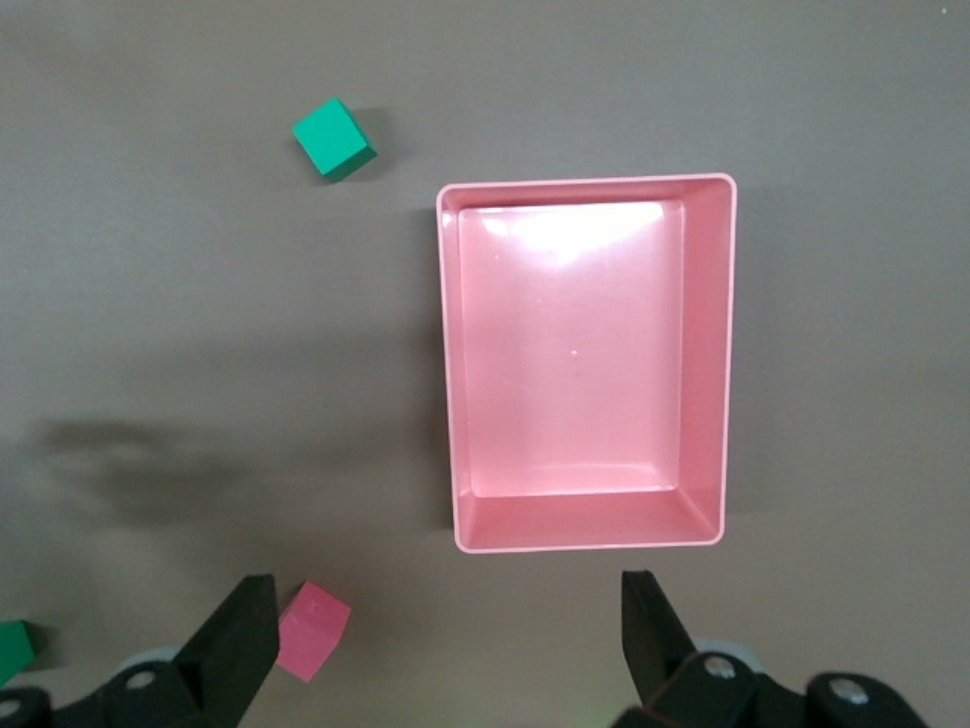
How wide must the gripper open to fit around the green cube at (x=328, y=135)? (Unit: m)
0.049 m.
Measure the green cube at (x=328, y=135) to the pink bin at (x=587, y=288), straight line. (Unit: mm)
277 mm.
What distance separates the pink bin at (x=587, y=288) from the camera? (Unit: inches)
22.8 in.
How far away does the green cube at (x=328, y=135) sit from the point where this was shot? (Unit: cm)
51.0 cm.
